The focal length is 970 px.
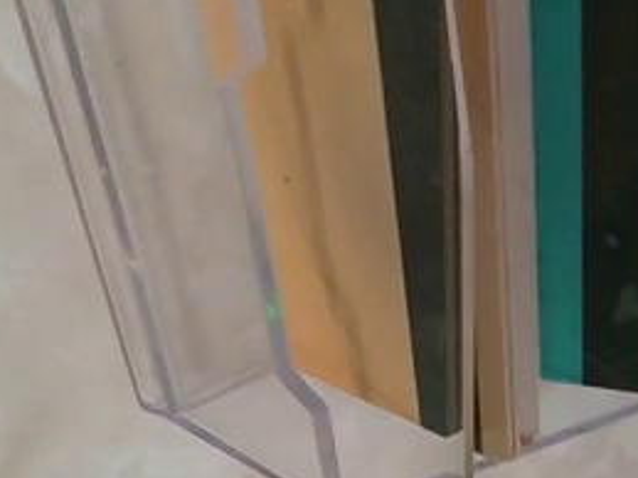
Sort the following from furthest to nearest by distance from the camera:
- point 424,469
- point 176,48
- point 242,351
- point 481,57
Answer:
point 424,469 > point 242,351 > point 176,48 > point 481,57

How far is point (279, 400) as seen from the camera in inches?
8.00

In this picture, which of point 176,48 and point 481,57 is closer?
point 481,57

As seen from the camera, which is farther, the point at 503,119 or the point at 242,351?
the point at 242,351

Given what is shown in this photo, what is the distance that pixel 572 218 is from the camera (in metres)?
0.151

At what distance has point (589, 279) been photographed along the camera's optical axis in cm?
15.7

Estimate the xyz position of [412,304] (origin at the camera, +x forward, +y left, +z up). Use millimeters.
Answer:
(151, -15, -10)

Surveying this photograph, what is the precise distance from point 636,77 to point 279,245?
0.066m

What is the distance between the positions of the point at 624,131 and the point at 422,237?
0.034m

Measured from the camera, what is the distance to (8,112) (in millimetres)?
153

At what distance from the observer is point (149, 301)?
0.179 metres

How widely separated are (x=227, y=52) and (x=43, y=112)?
0.097 ft

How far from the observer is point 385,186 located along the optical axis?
0.142 meters

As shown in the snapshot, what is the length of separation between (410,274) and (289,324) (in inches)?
1.47

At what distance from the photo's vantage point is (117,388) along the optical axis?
0.184m

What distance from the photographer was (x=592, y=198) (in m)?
0.148

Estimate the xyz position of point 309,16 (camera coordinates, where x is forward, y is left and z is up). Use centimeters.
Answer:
(13.5, 0.1, 3.1)

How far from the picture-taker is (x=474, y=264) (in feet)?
0.457

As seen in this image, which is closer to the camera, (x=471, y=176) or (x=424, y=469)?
(x=471, y=176)

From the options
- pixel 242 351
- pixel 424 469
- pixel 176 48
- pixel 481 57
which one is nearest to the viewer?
pixel 481 57

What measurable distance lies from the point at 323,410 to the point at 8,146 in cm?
8.8

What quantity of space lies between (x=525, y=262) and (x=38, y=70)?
0.079 meters

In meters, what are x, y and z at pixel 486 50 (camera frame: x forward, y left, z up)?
(0.119, -0.021, 0.024)
